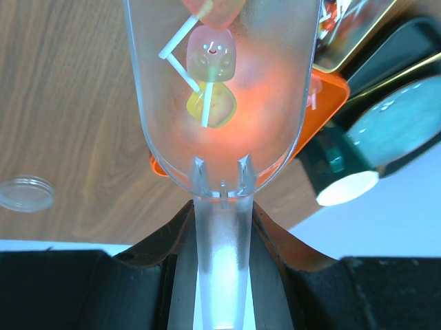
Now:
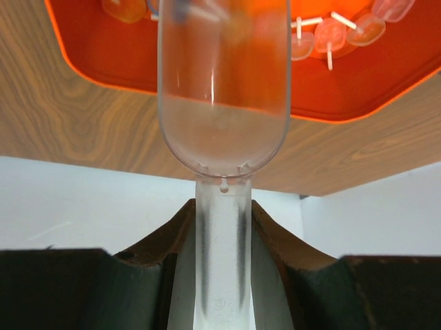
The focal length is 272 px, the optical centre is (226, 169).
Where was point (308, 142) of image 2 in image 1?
hidden
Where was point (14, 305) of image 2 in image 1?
on the gripper
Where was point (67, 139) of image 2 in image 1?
[83, 218]
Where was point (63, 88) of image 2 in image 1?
[104, 181]
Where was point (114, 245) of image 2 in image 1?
hidden
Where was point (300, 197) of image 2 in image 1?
hidden
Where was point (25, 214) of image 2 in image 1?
hidden
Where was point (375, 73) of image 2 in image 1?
hidden
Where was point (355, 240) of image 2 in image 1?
hidden
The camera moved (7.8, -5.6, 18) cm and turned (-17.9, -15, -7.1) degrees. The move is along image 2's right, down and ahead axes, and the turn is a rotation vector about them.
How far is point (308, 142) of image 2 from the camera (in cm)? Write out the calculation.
In image 1: hidden, so can't triangulate
Estimated depth: about 35.5 cm
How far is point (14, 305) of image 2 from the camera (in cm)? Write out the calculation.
In image 1: it moves with the camera, so can't triangulate
Estimated depth: about 3.0 cm
